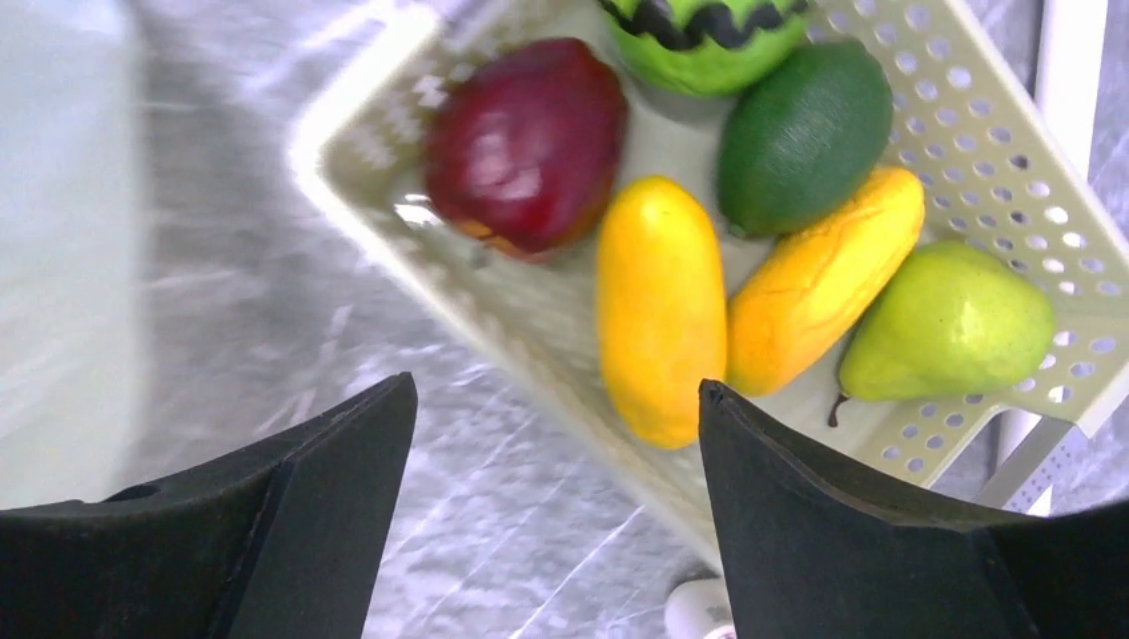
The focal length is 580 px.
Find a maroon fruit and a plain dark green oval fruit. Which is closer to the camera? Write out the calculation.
Maroon fruit: at (529, 144), depth ≈ 19.6 cm
Plain dark green oval fruit: at (803, 133), depth ≈ 22.3 cm
Depths: 19.6 < 22.3
Answer: maroon fruit
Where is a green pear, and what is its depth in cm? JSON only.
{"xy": [948, 322], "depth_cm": 25.1}
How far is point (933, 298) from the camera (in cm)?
25.4
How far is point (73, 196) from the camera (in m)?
0.229
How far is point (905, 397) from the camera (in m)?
0.286
